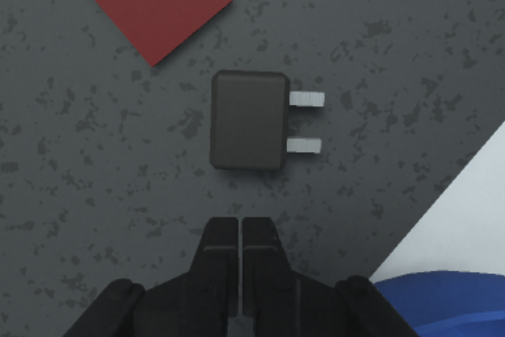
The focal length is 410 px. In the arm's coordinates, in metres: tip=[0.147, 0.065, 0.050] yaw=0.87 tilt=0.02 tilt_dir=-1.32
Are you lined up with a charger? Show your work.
Charger: pixel (256, 120)
Where the gripper would land: (241, 159)
Error right in the picture ≈ 0.006 m
Error up in the picture ≈ 0.024 m
Picture right, in the arm's axes = (cos(yaw), sin(yaw)) = (cos(0.87), sin(0.87)) = (0.645, 0.764)
Picture up, in the arm's axes = (-sin(yaw), cos(yaw)) = (-0.764, 0.645)
Move = error right · picture right + error up · picture up = 0.006 · (0.645, 0.764) + 0.024 · (-0.764, 0.645) = (-0.014, 0.020) m
New position = tip + move = (0.147, 0.065) + (-0.014, 0.020) = (0.133, 0.085) m
Distance to move = √((-0.014)² + 0.020²) = 0.024 m
Lined up (within 0.02 m)? 0.024 ≥ 0.02, so no
